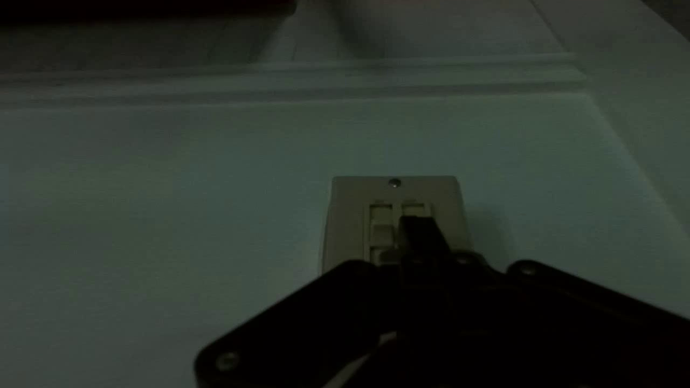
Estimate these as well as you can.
Based on this photo, what's the distance between the surface at [157, 43] and the surface at [578, 151]? Round it. The distance from the surface at [157, 43] to the surface at [578, 151] is 41 centimeters.
Locate the plate and estimate the distance from the camera (centimeters). [350, 226], 18 centimeters
Tell me which of the surface at [150, 162] and the surface at [47, 326] is more distant from the lens. Between the surface at [150, 162] and the surface at [47, 326], the greater distance from the camera belongs to the surface at [150, 162].
